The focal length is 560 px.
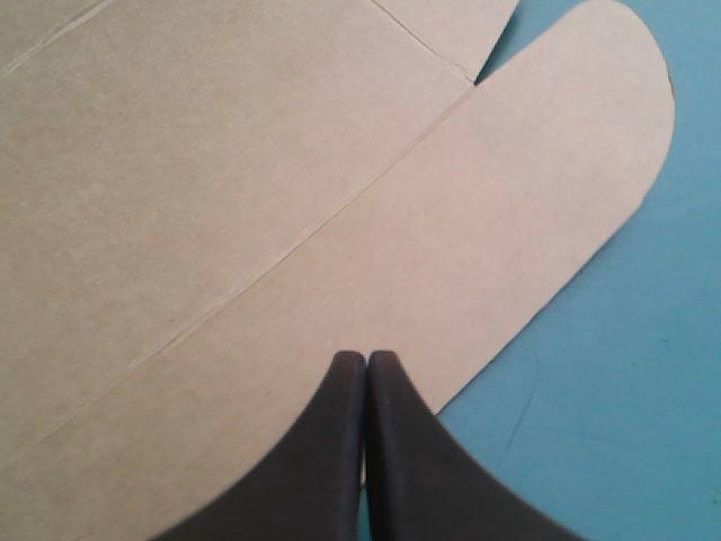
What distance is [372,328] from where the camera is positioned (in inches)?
9.15

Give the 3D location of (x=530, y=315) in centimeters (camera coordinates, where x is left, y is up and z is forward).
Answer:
(-7.3, -3.0, 23.7)

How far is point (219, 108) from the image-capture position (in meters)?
0.28

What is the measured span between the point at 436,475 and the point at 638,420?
183 mm

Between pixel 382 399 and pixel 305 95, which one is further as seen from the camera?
pixel 305 95

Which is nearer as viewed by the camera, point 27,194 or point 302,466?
point 302,466

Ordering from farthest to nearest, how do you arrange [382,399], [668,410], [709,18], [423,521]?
[709,18], [668,410], [382,399], [423,521]

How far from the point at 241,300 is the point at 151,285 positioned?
0.129 feet

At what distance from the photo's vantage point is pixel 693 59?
0.30 m

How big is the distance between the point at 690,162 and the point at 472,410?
6.48 inches

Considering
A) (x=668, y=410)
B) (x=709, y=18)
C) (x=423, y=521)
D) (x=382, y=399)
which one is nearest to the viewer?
(x=423, y=521)

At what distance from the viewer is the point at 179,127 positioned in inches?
10.67

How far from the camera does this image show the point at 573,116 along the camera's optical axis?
10.97 inches

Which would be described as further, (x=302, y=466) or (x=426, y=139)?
(x=426, y=139)

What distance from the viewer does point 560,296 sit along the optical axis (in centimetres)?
24.3

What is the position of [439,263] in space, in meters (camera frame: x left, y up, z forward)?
(-0.036, -0.008, 0.245)

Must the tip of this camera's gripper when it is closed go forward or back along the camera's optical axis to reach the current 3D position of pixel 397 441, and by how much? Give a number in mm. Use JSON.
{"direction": "back", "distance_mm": 39}

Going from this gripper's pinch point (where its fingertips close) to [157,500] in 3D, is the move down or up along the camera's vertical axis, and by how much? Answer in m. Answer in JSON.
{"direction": "down", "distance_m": 0.062}

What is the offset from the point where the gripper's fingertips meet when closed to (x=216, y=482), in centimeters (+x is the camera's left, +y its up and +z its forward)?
(5.4, -5.7, 8.7)

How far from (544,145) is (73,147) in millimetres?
225

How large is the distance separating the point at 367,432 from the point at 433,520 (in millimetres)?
38

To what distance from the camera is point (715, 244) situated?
0.25 metres

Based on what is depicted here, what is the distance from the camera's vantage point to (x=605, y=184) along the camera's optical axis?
10.36 inches

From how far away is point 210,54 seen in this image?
288mm

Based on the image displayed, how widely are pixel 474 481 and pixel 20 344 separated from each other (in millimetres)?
219

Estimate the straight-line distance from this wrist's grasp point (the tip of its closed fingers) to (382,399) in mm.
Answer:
28

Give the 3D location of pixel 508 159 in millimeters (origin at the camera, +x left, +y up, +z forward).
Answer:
(-72, 41, 268)
